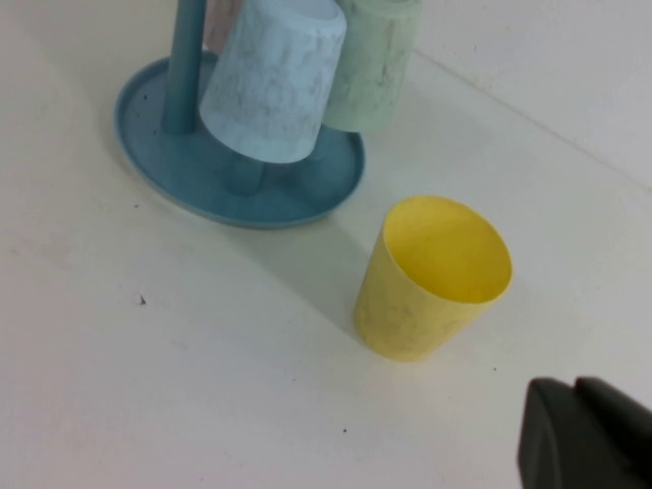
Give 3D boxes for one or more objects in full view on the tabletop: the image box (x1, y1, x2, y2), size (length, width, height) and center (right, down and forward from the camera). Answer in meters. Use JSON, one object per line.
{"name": "yellow cup", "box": [355, 196, 512, 362], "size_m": [0.076, 0.075, 0.086], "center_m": [0.055, 0.028, 0.375]}

